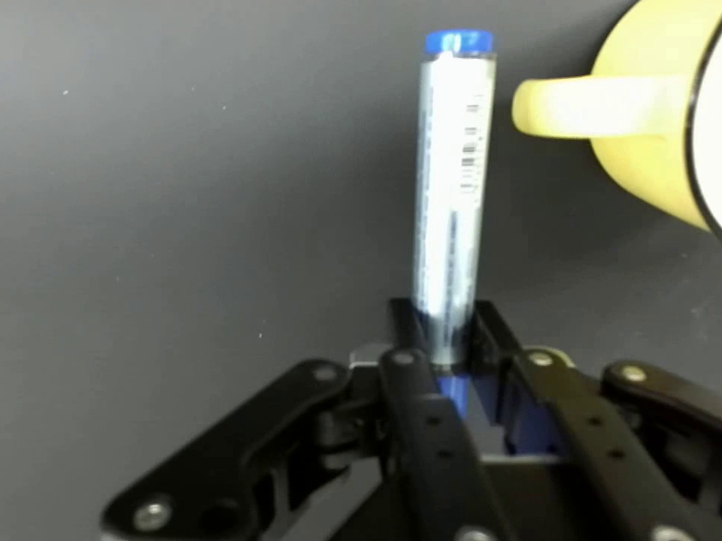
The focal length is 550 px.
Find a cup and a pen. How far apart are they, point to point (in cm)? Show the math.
Cup: at (646, 45), depth: about 16.2 cm
Pen: at (455, 166), depth: about 14.1 cm
Difference across the image: about 7.2 cm
Depth difference = 16.2 - 14.1 = 2.1 cm
Total distance = sqrt(difference across the image^2 + depth difference^2) = sqrt(7.2^2 + 2.1^2) = 7.5 cm
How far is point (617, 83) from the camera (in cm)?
15.1
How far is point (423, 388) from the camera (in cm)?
11.2
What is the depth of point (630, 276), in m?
0.241
